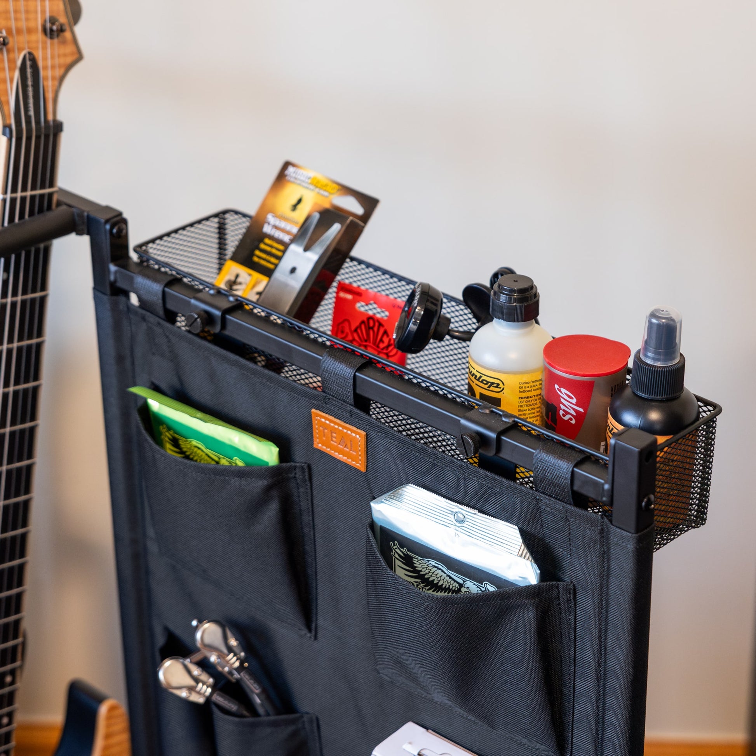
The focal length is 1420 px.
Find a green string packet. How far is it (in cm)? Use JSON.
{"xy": [202, 434], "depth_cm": 95.0}
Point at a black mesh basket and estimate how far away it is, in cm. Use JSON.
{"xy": [434, 369], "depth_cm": 102.3}
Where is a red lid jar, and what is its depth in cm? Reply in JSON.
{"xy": [582, 385], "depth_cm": 79.9}
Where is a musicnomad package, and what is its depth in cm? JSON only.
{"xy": [306, 237], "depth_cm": 98.3}
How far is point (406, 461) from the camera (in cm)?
84.4
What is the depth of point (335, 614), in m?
0.931
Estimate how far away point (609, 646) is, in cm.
78.5
